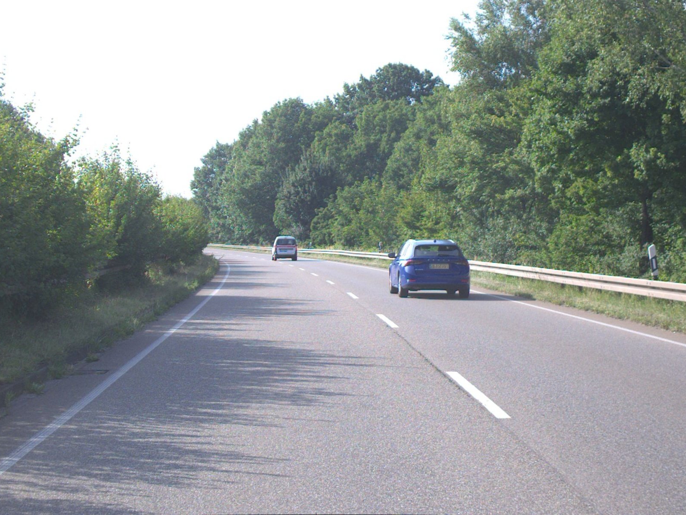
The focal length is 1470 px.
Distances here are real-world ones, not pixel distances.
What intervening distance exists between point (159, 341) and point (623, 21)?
19.5m

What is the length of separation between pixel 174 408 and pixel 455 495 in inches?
188

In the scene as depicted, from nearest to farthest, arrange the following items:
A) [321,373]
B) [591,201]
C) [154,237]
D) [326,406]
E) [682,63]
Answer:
[326,406]
[321,373]
[154,237]
[682,63]
[591,201]

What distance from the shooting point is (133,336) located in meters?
21.5

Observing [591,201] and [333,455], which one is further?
[591,201]

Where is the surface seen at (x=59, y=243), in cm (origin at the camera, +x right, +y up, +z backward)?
(-356, 18, -1843)

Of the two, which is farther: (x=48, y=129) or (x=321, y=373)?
(x=48, y=129)

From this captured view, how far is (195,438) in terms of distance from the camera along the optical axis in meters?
11.1

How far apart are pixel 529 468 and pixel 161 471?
2.43 m

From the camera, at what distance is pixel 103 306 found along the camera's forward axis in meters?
25.3

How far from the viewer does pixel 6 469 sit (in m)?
9.59

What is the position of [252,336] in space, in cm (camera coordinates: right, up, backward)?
(-135, -117, -2187)

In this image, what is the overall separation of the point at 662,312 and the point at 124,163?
475 inches

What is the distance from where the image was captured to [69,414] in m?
12.5

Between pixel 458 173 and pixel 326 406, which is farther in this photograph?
pixel 458 173

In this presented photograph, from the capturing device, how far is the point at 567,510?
27.0 feet

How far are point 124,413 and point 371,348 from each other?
7562 mm

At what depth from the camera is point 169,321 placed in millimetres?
25768

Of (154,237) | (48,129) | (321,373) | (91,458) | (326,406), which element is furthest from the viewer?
(154,237)

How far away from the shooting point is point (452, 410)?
12.9m

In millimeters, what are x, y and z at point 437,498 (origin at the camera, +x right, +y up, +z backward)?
(557, -1417, -8720)

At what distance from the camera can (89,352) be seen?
17623 millimetres

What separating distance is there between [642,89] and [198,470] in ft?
97.6
